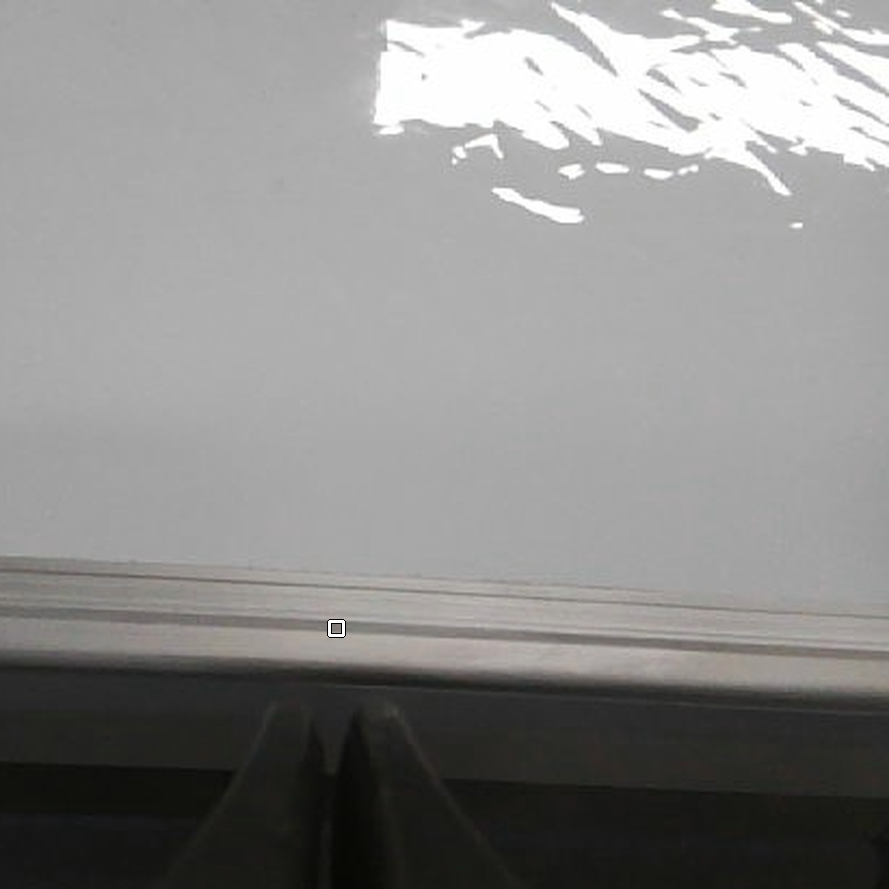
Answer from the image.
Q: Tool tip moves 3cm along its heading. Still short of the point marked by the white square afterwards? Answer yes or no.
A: Yes
